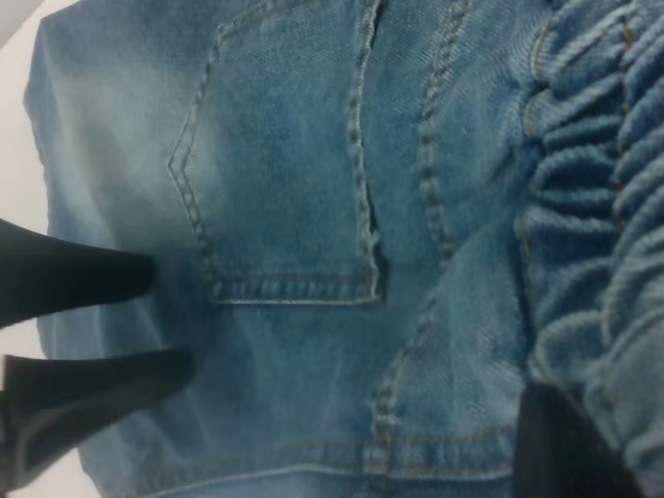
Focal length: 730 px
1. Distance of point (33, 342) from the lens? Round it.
Approx. 55 cm.
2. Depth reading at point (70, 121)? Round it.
Approx. 39 cm.
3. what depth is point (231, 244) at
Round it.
Approx. 29 cm.
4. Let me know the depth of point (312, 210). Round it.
Approx. 26 cm.
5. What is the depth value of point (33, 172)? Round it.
Approx. 60 cm.
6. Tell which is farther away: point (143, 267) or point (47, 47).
Point (47, 47).
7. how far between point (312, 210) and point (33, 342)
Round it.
Approx. 37 cm.
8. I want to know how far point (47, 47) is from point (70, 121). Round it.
Approx. 5 cm.
